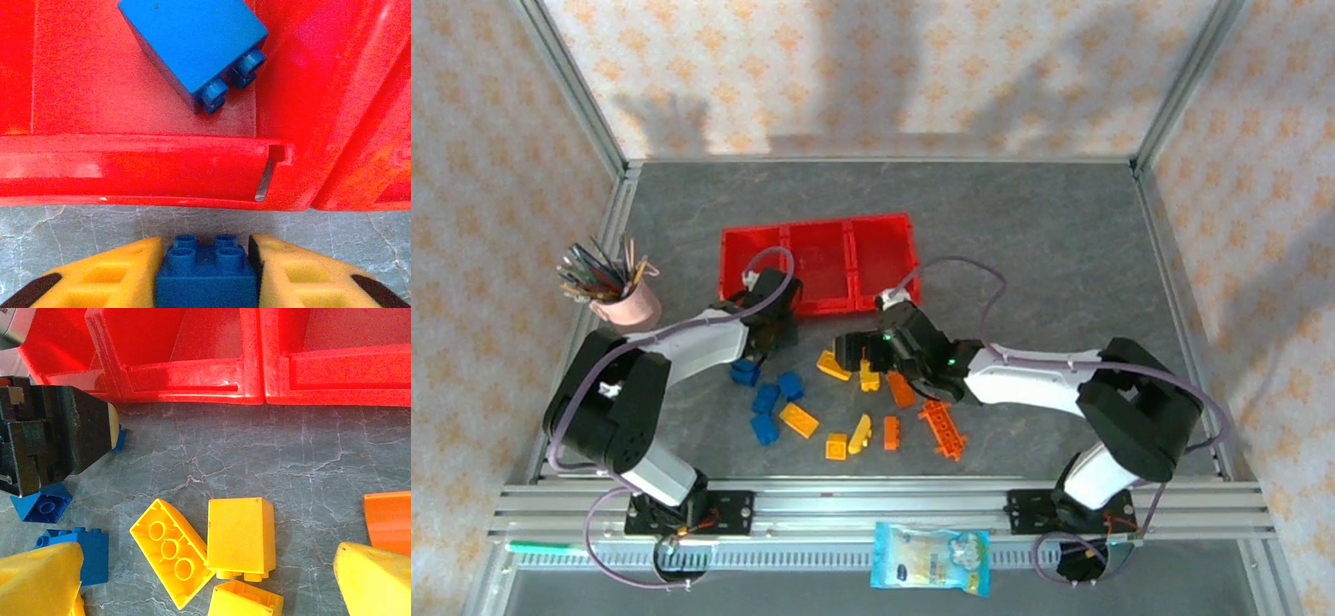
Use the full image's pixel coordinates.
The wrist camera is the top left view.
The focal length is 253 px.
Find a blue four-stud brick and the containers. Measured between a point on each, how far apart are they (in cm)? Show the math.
Blue four-stud brick: at (205, 282), depth: about 7.5 cm
Containers: at (128, 167), depth: about 7.0 cm
Difference across the image: about 4.1 cm
Depth difference = 7.5 - 7.0 = 0.5 cm
Total distance = sqrt(difference across the image^2 + depth difference^2) = sqrt(4.1^2 + 0.5^2) = 4.1 cm
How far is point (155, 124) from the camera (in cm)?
10.9
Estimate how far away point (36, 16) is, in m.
0.11
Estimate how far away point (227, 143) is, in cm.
6.5
